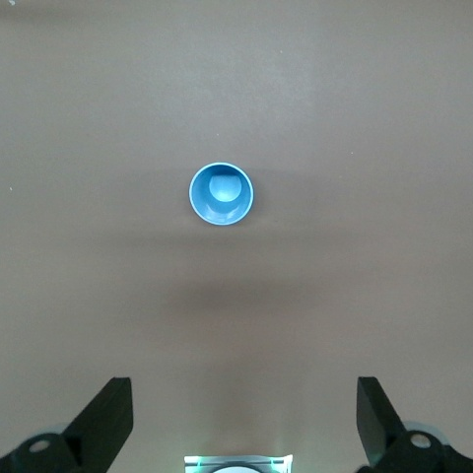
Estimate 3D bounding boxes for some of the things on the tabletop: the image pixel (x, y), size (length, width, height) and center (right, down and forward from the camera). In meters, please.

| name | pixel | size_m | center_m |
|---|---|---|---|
| blue cup | [222, 194] | [0.085, 0.082, 0.055] | [-0.020, -0.063, 0.557] |

